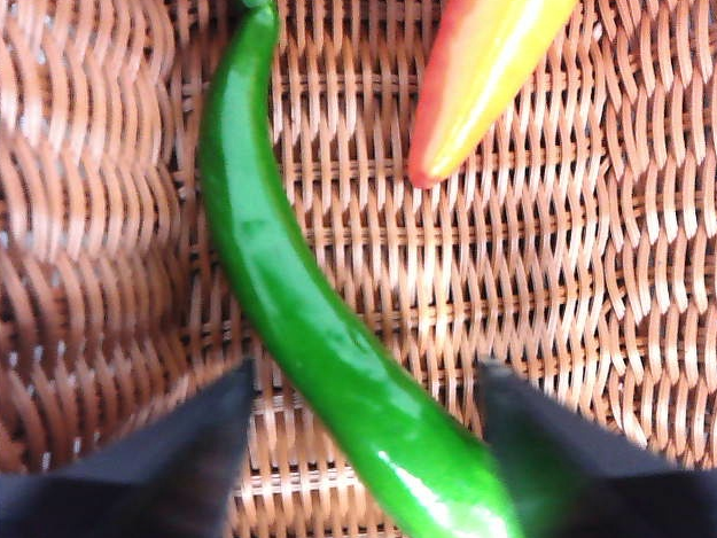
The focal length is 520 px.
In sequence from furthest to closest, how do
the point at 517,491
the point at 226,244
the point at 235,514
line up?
1. the point at 235,514
2. the point at 226,244
3. the point at 517,491

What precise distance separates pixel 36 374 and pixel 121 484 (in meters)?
0.046

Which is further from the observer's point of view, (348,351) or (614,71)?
(614,71)

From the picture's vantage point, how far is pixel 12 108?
0.104 metres

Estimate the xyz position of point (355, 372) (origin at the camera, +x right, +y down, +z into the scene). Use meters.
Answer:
(-0.001, 0.024, 0.122)

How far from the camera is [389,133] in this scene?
0.541 feet

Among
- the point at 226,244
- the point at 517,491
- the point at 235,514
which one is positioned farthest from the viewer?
the point at 235,514

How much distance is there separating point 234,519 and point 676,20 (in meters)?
0.203

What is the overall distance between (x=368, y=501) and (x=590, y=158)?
0.132 m

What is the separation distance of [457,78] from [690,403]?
0.124 metres

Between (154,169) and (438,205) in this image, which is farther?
(438,205)

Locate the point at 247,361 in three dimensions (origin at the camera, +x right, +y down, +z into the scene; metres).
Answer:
(-0.028, 0.023, 0.130)

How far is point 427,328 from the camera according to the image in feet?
0.545

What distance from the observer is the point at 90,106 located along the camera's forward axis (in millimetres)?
126

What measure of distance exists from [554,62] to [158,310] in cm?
14.6

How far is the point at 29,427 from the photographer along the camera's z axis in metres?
0.105

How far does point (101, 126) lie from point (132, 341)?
0.053 m

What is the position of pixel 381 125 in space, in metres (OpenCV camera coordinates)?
(0.007, -0.045, 0.164)

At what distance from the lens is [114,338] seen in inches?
5.03

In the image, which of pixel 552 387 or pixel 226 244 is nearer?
pixel 226 244

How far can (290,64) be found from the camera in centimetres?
16.0

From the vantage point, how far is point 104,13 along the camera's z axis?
134 mm

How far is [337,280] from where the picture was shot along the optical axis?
162 millimetres
